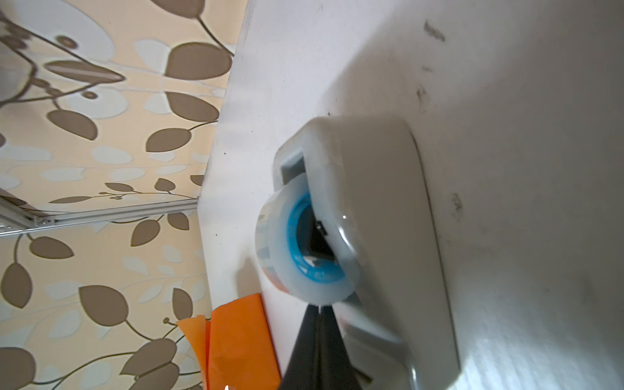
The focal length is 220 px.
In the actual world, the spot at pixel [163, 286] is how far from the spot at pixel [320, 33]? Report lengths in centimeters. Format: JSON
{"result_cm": 91}

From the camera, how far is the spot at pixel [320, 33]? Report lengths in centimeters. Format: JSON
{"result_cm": 15}

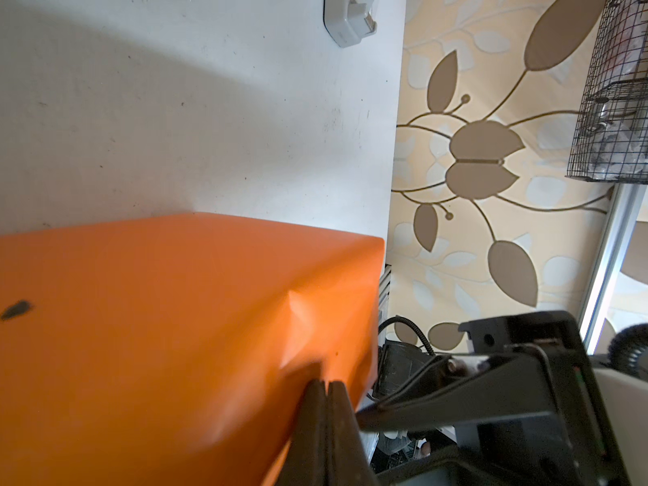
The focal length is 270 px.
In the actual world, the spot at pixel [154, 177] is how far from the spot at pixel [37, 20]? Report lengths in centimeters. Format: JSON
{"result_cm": 7}

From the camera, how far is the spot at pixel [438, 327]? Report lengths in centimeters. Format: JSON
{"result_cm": 70}

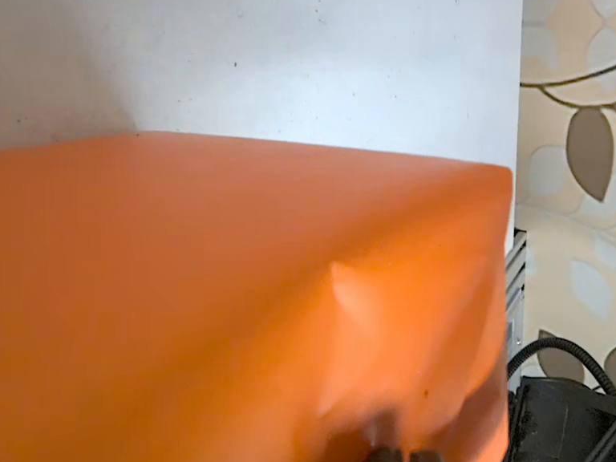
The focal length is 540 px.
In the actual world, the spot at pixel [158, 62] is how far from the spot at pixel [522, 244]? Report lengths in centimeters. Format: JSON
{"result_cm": 59}

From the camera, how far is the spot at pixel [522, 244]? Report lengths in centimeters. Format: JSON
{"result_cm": 68}

